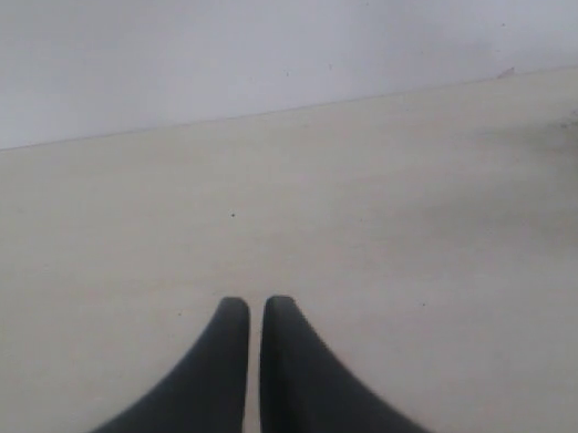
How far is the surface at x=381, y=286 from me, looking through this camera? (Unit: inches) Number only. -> 15.5
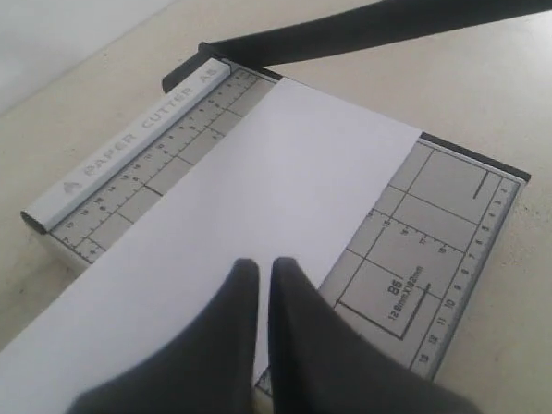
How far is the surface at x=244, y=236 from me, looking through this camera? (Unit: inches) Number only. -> 9.7
